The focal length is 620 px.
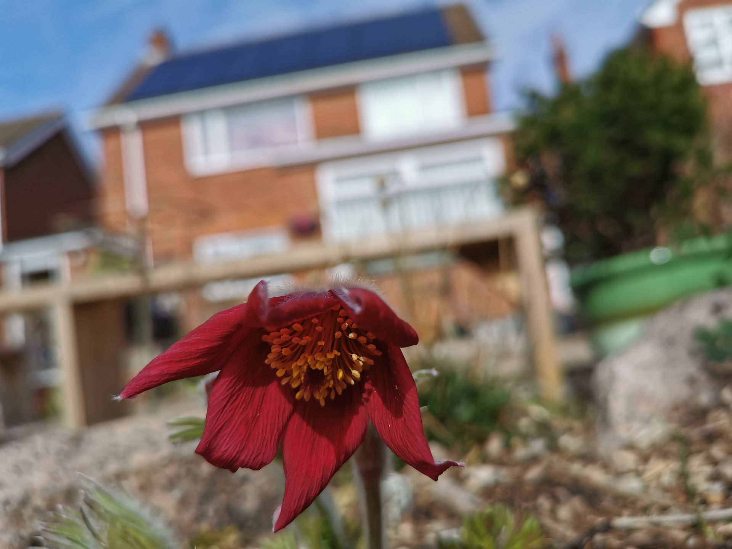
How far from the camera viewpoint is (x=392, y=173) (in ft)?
7.97

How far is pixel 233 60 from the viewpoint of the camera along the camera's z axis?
1616 cm

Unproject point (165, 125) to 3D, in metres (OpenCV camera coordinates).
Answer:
(-4.53, -3.38, 14.00)

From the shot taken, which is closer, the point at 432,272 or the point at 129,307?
the point at 432,272

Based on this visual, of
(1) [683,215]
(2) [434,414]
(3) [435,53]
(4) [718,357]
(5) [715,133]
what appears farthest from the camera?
(3) [435,53]

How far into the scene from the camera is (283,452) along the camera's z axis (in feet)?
2.31

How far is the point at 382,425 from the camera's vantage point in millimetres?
681

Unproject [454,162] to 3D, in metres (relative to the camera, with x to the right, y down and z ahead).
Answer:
(1.92, -2.42, 13.41)

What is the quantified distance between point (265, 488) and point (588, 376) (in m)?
2.37

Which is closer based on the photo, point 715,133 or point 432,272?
point 432,272

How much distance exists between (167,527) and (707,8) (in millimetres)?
15399

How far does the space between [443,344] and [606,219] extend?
1.44m

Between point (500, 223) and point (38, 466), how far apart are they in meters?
2.01

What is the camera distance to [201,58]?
56.0 ft

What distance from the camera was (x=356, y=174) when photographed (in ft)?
43.9

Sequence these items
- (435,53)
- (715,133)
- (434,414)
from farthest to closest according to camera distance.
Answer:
(435,53) > (715,133) > (434,414)

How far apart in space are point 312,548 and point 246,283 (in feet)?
7.69

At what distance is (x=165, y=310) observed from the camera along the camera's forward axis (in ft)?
33.8

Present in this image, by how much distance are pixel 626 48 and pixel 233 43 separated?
1600 cm

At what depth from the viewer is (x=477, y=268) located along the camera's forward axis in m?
3.27

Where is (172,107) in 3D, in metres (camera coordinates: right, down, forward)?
(-4.30, -3.72, 13.78)

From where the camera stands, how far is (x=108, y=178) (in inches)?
557

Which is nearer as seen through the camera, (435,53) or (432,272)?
(432,272)
